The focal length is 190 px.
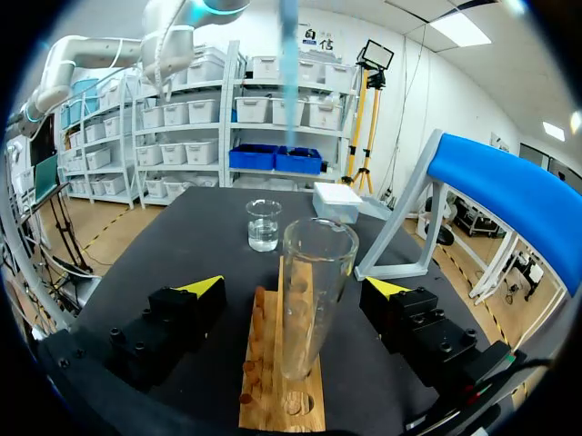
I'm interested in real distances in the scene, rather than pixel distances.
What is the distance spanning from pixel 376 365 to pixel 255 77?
6.188 feet

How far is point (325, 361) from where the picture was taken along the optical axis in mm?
176

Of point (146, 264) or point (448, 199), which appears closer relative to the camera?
point (146, 264)

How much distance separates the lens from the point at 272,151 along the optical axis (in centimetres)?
204.2

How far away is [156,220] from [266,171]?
1.372 m

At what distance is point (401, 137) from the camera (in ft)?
6.945

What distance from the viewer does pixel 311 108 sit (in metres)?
1.459

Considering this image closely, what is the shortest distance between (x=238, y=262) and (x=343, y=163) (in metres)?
2.081

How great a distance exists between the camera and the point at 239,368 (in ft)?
0.515

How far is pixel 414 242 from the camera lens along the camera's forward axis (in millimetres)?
428

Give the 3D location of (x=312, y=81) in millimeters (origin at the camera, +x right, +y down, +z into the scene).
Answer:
(155, -1174, 1426)

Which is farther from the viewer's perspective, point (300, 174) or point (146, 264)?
point (300, 174)

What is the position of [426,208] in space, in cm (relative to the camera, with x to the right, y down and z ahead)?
(115.1, -3.3, 140.4)

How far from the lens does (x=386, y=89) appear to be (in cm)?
183.3

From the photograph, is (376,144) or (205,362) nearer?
(205,362)

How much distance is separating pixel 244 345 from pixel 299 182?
2.082m

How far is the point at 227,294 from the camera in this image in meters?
0.256

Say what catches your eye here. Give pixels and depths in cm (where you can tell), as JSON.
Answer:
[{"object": "wooden rack", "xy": [274, 391]}, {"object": "glass beaker", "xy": [265, 224]}, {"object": "white box", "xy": [338, 201], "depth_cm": 45.6}, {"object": "clear test tube", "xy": [314, 294]}]
